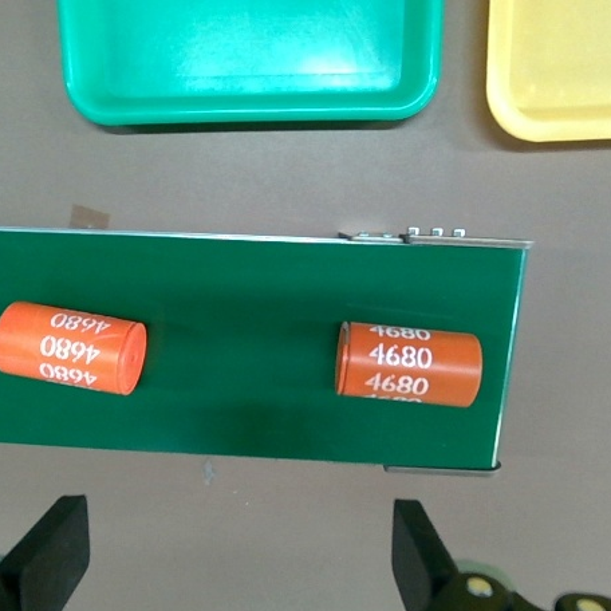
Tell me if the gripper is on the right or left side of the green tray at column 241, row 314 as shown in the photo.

right

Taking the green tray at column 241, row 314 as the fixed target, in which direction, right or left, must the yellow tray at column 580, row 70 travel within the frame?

left

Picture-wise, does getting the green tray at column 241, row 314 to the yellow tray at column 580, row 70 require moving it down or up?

up

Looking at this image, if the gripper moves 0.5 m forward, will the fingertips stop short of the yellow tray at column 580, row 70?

no

